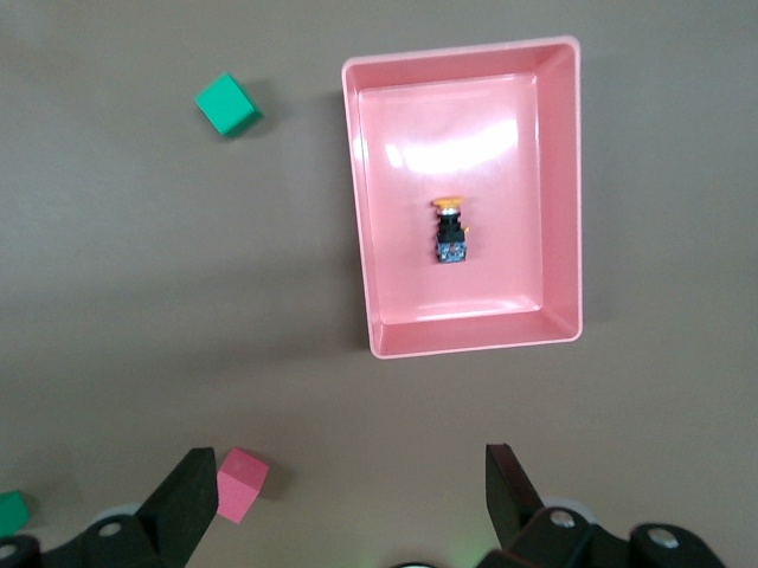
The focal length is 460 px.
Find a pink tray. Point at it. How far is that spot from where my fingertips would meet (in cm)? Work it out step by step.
Where the fingertips would meet: at (351, 452), depth ≈ 16.4 cm
Pink tray: at (471, 123), depth ≈ 56.2 cm
Ahead = object depth - fingertip depth = 56.2 - 16.4 = 39.8 cm
Right of the fingertips ≈ 12.1 cm
Down from the fingertips ≈ -25.9 cm
Distance = √(ahead² + right² + down²) = √(39.8² + 12.1² + (-25.9)²) = 49.0 cm
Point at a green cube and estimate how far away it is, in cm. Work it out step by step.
Position in the image: (230, 109)
Opposite edges: (211, 121), (246, 92)
Size in the image = √((246 - 211)² + (121 - 92)²) = 45 px
Real size ≈ 5.2 cm
Depth = focal length · real size / size in the image = 460 · 5.2 / 45 = 53.2 cm
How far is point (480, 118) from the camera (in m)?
0.560
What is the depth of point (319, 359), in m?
0.633
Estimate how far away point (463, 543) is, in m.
0.699
